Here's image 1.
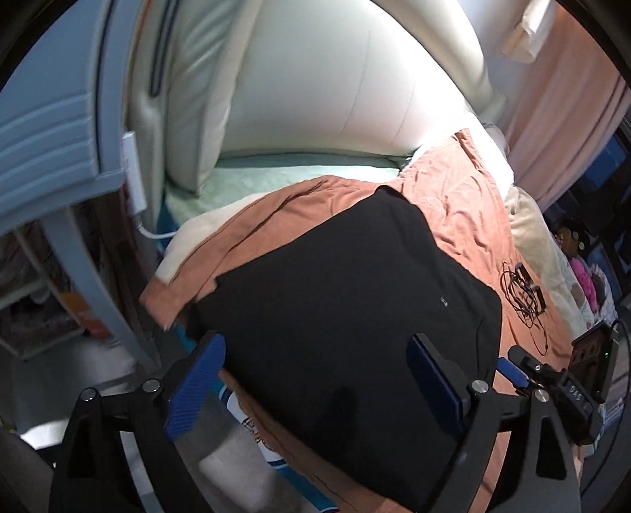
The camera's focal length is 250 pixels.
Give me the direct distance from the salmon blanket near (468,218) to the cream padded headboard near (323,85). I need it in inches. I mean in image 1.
roughly 20.8 inches

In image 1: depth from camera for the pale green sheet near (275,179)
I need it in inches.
roughly 16.3 inches

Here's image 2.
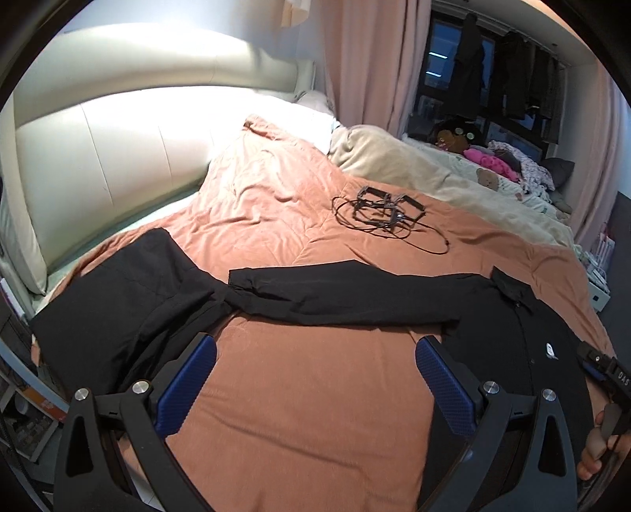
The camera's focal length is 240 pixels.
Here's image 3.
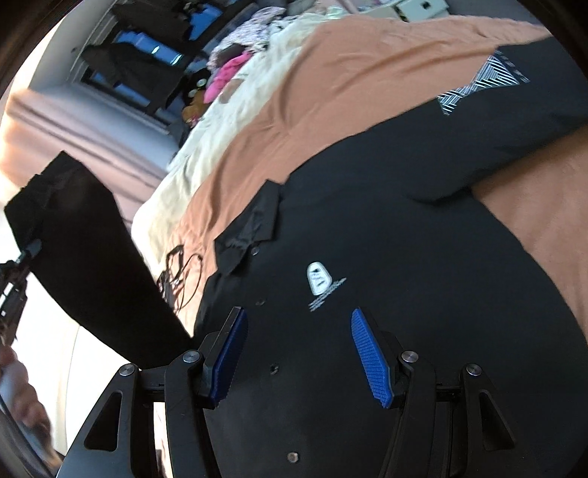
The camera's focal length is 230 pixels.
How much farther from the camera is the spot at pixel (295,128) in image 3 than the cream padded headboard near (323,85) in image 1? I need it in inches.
5.7 inches

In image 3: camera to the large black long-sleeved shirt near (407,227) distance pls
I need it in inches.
roughly 6.4 inches

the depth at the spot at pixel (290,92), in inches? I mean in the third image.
roughly 19.1 inches

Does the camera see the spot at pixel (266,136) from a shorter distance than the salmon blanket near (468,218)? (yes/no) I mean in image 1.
yes

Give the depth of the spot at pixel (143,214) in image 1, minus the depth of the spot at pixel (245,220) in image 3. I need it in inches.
-6.7 inches

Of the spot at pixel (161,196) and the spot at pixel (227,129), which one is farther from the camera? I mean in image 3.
the spot at pixel (161,196)

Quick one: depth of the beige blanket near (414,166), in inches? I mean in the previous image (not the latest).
roughly 36.4 inches

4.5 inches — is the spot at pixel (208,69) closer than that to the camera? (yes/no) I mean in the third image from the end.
no

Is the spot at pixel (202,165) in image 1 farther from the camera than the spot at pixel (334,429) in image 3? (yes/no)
yes

